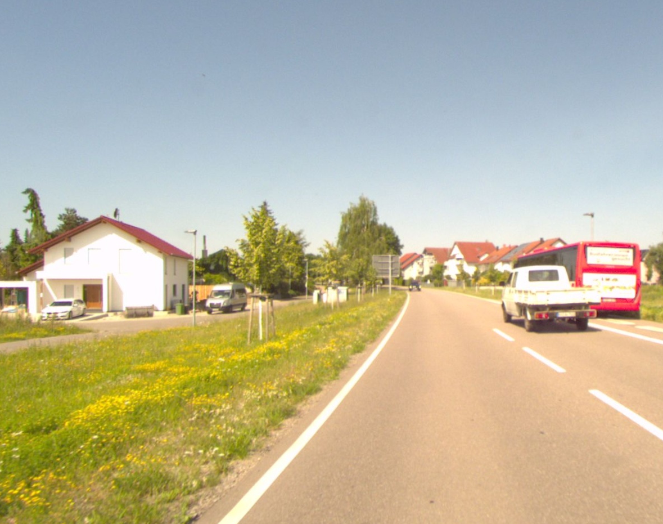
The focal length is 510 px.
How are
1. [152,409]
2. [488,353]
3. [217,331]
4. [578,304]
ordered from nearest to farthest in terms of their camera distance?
1. [152,409]
2. [488,353]
3. [578,304]
4. [217,331]

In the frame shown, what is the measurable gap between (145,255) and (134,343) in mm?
30810

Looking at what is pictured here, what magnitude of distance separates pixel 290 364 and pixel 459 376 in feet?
11.9

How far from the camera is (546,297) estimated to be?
1224 cm

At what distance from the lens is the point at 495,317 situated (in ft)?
67.3

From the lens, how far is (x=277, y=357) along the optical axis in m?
11.3

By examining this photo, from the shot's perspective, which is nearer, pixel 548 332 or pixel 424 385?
pixel 424 385

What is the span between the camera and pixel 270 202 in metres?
75.6

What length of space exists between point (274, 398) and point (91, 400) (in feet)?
16.9

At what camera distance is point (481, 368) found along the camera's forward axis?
920 centimetres

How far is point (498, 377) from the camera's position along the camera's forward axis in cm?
816

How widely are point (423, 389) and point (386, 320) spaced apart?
12953 mm

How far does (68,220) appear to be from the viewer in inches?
3450

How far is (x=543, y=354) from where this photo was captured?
1030cm

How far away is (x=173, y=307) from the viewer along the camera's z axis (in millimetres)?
52419

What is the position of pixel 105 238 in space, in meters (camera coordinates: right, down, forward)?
(-18.42, -1.86, 49.51)

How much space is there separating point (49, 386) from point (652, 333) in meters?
15.5

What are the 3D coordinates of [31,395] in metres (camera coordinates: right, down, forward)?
(-5.85, 2.74, 11.92)

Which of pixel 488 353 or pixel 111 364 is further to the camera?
pixel 111 364

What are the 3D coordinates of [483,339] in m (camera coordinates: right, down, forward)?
(4.30, 2.14, 13.60)

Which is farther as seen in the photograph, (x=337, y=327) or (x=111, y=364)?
(x=337, y=327)

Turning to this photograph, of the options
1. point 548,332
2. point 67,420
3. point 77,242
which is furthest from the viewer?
point 77,242

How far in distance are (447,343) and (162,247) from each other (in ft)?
130
